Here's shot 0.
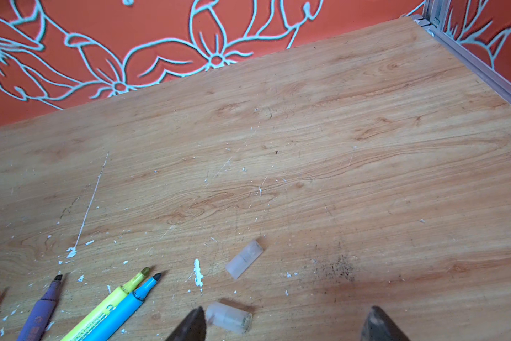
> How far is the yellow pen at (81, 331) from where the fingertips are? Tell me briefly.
Around 225 mm to the yellow pen at (81, 331).
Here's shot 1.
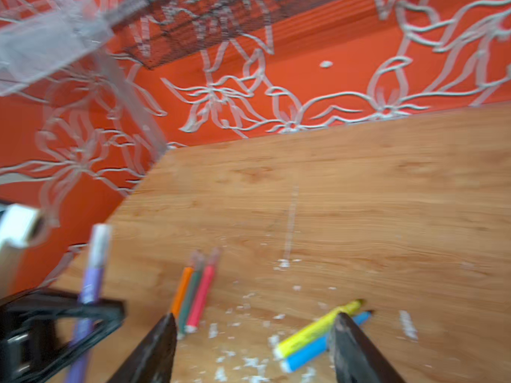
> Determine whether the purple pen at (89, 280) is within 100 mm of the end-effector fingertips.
No
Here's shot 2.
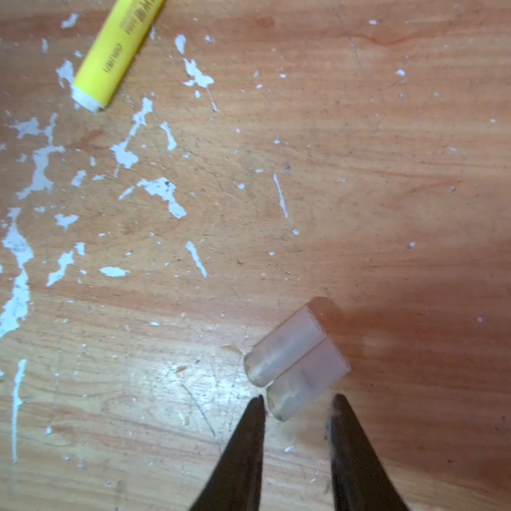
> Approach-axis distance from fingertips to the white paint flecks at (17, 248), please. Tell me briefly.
Still 84 mm.
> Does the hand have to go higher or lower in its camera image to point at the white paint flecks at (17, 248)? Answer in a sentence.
It's up.
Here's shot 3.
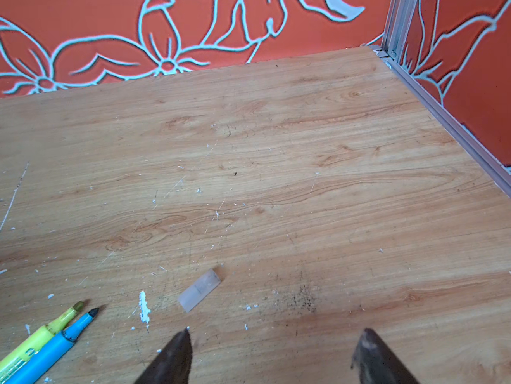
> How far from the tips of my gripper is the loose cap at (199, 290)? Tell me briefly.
About 148 mm straight-line.
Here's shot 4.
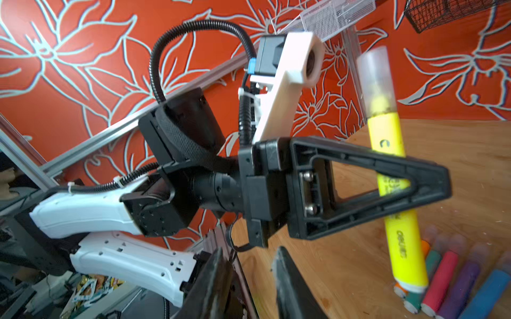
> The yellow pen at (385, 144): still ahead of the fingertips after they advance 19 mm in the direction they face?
Yes
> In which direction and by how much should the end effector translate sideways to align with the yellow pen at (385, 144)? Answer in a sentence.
It comes to 79 mm right.
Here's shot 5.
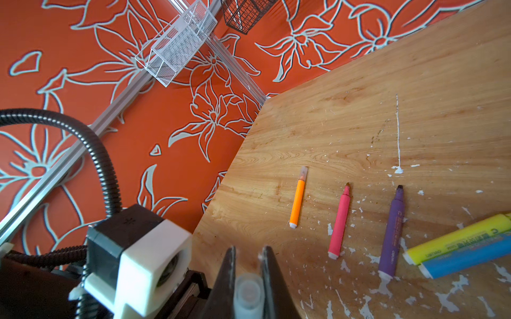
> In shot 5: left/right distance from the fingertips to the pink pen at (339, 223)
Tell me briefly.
Should be 149 mm right.
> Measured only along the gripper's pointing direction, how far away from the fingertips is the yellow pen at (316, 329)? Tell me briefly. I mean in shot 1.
Approx. 138 mm.
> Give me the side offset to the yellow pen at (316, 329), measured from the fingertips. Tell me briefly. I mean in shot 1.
Best guess: 78 mm right.
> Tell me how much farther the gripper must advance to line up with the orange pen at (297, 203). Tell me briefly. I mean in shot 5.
227 mm more.
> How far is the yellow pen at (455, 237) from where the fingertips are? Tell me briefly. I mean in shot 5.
Around 248 mm, I'd say.
